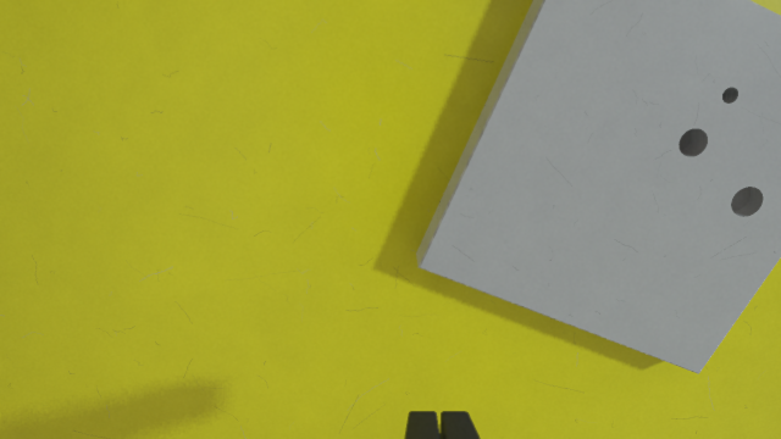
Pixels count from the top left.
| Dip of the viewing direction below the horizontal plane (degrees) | 71 |
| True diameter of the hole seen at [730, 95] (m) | 0.004 |
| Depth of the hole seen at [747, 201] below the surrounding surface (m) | 0.006 |
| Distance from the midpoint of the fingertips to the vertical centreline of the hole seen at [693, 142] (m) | 0.095 |
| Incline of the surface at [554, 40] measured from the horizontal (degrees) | 0 |
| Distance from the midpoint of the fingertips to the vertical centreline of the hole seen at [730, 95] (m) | 0.109 |
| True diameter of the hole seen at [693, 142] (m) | 0.008 |
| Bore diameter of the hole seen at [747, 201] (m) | 0.009 |
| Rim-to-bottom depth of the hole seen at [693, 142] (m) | 0.008 |
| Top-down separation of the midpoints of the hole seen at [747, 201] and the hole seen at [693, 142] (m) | 0.025 |
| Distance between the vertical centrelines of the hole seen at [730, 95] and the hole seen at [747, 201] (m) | 0.032 |
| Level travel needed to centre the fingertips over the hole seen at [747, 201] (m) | 0.102 |
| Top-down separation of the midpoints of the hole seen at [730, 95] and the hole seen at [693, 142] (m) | 0.015 |
